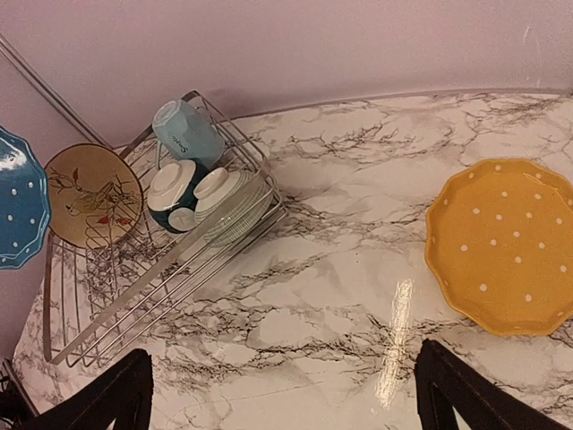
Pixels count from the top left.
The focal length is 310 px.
sideways alignment to the pale blue mug at (182, 130) (cm):
left by 14.3
Euclidean distance to the blue plate at (24, 203) from fingertips (cm):
39.9
the pale blue mug at (182, 130) forward offset from the fingertips along the tool axis (cm):
38.1
